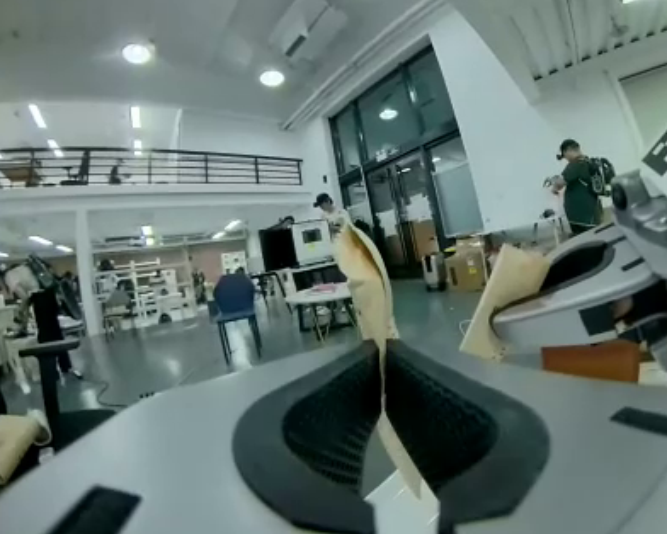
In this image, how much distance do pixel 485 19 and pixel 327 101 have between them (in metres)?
4.921

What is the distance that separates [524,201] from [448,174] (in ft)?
5.132

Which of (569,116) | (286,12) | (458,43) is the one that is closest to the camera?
(569,116)

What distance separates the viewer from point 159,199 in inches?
186.64

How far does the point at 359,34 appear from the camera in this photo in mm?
3947

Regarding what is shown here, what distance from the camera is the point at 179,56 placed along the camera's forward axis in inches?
165.38

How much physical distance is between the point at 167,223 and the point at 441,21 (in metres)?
6.930

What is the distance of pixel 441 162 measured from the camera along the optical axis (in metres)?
4.086

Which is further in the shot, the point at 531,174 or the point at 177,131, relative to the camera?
the point at 177,131

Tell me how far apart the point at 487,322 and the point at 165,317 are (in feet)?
21.098

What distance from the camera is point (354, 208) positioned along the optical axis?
5960 mm

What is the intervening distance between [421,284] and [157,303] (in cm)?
543.4

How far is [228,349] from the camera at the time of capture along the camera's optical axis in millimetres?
2658

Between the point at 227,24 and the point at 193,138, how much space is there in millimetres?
2753

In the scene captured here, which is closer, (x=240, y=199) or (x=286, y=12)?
(x=286, y=12)

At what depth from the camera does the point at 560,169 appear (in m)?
2.352

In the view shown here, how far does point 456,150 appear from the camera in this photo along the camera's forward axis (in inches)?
149.62

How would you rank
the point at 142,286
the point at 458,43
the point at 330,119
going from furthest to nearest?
1. the point at 330,119
2. the point at 142,286
3. the point at 458,43

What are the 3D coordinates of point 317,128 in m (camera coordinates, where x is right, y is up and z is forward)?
(-0.503, 3.533, 6.005)

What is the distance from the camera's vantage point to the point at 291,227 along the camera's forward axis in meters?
2.691

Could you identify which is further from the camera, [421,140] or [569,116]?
[421,140]

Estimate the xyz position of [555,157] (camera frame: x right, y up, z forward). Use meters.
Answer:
(2.858, 1.318, 2.360)

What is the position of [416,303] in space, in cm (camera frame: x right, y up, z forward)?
(105.0, -49.7, 324.1)
